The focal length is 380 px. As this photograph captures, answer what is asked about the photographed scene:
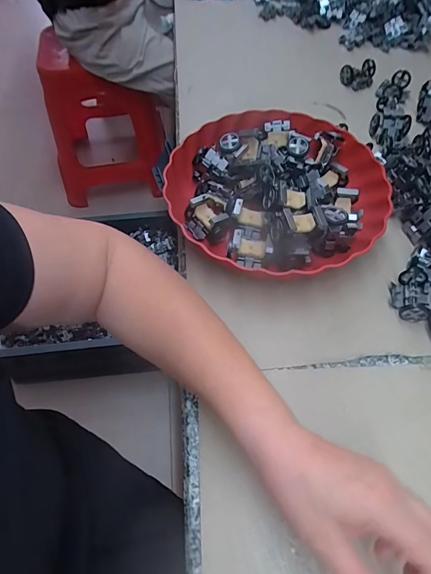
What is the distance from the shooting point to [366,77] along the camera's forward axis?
1.939 ft

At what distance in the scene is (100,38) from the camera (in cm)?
115.0

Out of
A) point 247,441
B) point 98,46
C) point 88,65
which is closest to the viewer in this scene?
point 247,441

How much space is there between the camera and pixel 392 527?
217 millimetres

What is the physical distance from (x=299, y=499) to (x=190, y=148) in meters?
0.381

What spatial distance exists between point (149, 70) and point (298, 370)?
1072 millimetres

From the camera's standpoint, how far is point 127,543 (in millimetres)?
413

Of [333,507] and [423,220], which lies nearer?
[333,507]

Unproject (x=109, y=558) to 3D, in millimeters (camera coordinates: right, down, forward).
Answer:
(-114, 292, 405)

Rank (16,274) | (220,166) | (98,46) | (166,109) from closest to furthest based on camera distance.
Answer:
(16,274)
(220,166)
(98,46)
(166,109)

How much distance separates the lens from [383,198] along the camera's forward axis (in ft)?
1.362

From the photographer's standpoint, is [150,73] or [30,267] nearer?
[30,267]

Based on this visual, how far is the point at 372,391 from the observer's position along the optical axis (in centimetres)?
35.1

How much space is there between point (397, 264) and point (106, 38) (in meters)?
1.143

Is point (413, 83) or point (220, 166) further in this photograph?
point (413, 83)

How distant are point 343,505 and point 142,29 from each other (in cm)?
115.7

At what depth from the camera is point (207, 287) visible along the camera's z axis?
40.7 cm

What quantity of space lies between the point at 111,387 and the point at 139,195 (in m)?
0.774

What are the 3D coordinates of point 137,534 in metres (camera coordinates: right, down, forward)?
(-0.087, 0.275, 0.418)

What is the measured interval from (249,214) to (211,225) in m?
0.048

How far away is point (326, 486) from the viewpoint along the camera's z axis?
0.228 m

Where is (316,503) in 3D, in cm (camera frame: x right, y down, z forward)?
(6.1, 13.0, 22.7)

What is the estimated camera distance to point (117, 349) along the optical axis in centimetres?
94.0
